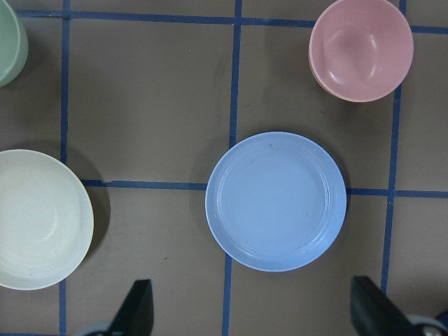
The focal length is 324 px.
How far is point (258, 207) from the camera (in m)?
0.479
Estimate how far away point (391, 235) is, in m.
0.490
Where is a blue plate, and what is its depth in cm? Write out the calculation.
Position in the image: (276, 200)
Edge pixels: (205, 202), (347, 202)
Size in pixels = 347 - 205 = 142 px
Actual size ~ 20.3 cm
Distance from the camera = focal length * actual size / size in pixels = 324 * 20.3 / 142 = 46.3 cm
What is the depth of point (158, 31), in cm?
46.4
